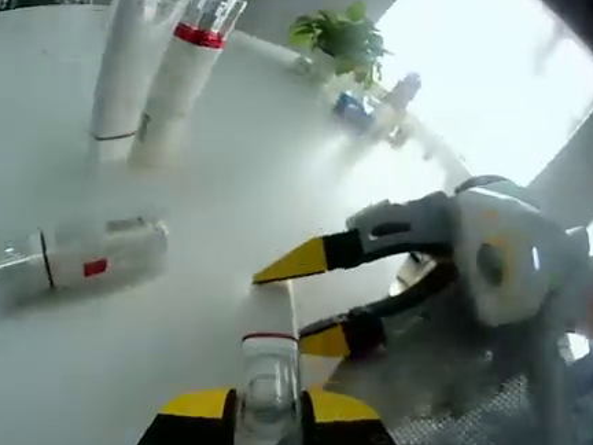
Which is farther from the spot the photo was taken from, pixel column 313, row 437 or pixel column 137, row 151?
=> pixel column 137, row 151
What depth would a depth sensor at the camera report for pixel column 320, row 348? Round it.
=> about 16 cm
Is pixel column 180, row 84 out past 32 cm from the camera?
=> no
